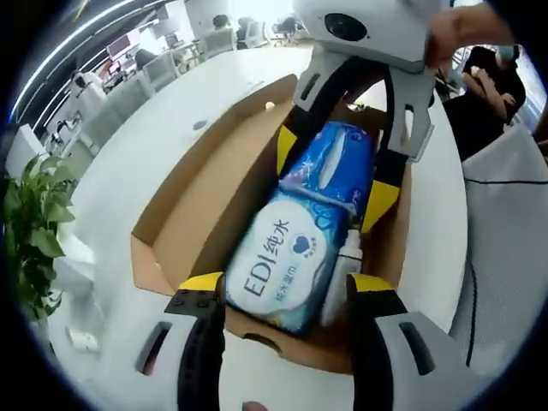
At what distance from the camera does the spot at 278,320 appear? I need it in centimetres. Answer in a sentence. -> In this image, the depth of the spot at 278,320 is roughly 13.0 centimetres.
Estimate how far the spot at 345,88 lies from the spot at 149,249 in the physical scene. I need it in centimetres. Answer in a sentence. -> The distance of the spot at 149,249 from the spot at 345,88 is about 29.4 centimetres.
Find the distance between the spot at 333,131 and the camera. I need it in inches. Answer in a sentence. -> Seen from the camera, the spot at 333,131 lies at a depth of 8.9 inches.
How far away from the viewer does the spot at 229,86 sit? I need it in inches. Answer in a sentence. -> From the viewpoint of this photo, the spot at 229,86 is 18.7 inches away.
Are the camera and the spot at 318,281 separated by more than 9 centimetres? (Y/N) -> Y
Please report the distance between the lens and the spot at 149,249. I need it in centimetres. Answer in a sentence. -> The distance from the camera to the spot at 149,249 is 19.4 centimetres.
